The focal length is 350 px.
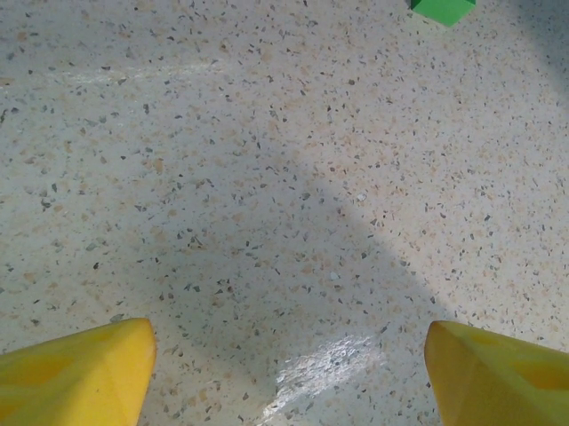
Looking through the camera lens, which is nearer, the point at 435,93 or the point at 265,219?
the point at 265,219

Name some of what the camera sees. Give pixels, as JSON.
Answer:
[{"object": "green lego", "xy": [442, 9]}]

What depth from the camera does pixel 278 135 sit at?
0.526 ft

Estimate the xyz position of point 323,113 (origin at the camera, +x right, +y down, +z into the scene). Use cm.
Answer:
(1.9, -4.9, 17.2)

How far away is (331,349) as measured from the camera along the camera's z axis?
0.149 metres

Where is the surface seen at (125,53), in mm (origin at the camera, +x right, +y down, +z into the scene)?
(-66, -66, 142)

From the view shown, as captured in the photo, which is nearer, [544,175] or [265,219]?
[265,219]

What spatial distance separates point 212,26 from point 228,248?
0.103 m

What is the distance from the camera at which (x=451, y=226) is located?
0.618 ft

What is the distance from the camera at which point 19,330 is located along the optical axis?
112 millimetres

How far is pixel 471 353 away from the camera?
0.234 feet

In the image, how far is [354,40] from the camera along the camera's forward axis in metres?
0.189

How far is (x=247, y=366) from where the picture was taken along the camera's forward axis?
0.135m

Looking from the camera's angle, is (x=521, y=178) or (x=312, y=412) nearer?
(x=312, y=412)

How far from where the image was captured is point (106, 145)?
132mm

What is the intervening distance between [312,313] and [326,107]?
3.92 inches

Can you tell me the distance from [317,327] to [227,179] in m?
0.075

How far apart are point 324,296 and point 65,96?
132 millimetres
